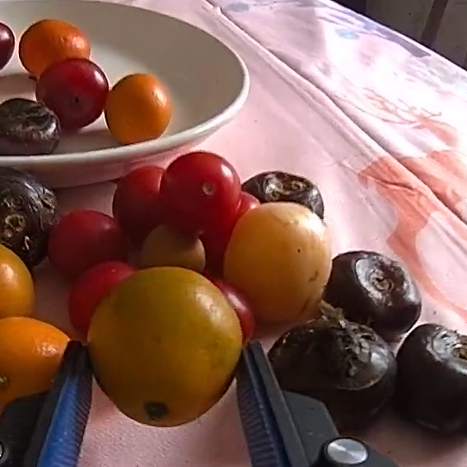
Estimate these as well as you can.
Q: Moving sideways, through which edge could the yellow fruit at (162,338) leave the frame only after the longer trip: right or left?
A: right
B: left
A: A: right
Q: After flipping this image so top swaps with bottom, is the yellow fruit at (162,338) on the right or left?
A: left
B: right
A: A: left
